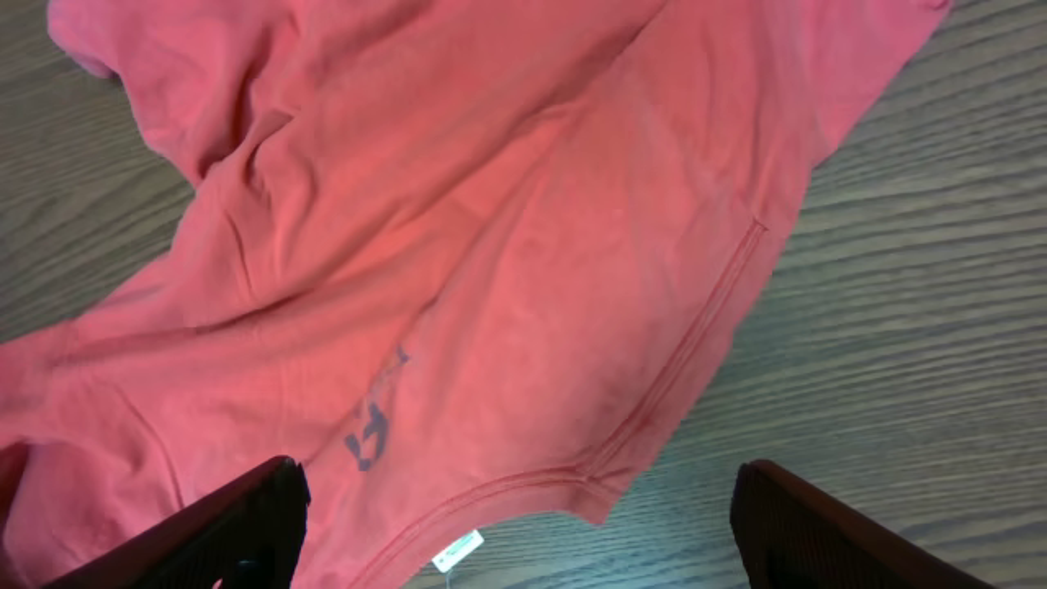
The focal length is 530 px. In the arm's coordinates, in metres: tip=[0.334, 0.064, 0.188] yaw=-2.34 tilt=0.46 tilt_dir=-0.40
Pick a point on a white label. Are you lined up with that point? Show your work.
White label: pixel (470, 540)
Spot straight below the gripper: (582, 363)
Offset right in the picture ≈ -0.063 m
Offset up in the picture ≈ -0.105 m
Picture right, in the arm's axes = (cos(yaw), sin(yaw)) = (cos(-2.34), sin(-2.34)) = (-0.696, -0.718)
Picture up, in the arm's axes = (-sin(yaw), cos(yaw)) = (0.718, -0.696)
Move = offset right * picture right + offset up * picture up = -0.063 * (-0.696, -0.718) + (-0.105) * (0.718, -0.696) = (-0.032, 0.118) m
Goal = tip + move = (0.334, 0.064) + (-0.032, 0.118) = (0.302, 0.182) m
Distance to move = sqrt((-0.032)^2 + 0.118^2) = 0.122 m
Lined up (within 0.02 m)? 0.122 >= 0.02, so no
